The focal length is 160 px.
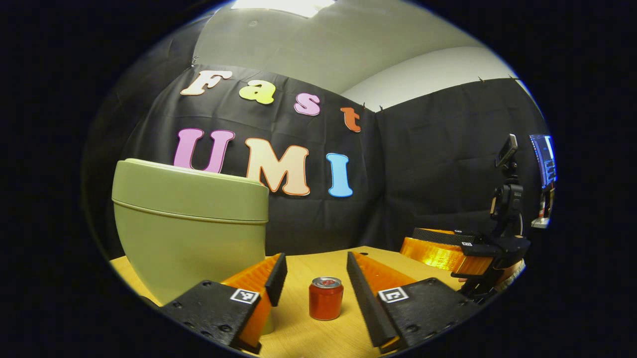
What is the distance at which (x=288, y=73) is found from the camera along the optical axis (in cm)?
165.5

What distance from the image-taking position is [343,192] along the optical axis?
90.6 cm

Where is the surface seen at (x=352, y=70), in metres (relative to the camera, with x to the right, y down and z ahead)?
(0.463, -1.677, 1.568)

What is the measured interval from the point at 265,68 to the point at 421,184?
229.6 cm

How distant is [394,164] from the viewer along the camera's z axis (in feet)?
3.497

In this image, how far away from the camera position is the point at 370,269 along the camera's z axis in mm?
97

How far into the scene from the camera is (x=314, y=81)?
1850mm

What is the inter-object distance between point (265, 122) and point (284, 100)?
239 mm

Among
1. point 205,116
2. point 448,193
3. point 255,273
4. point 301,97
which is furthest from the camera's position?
point 301,97

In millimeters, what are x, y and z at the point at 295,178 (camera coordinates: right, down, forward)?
(-103, -23, 774)

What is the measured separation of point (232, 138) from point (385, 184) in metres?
1.029

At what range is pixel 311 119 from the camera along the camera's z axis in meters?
0.901

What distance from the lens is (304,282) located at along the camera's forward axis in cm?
39.0

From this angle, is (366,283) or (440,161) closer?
(366,283)

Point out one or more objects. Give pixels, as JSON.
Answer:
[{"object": "red pop can", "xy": [326, 298]}, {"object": "screen", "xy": [545, 158]}, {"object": "green desktop bin", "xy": [189, 219]}]

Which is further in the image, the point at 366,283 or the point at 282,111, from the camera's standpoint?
the point at 282,111

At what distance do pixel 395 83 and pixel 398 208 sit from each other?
153.6 centimetres

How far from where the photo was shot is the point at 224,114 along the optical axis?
0.627 m
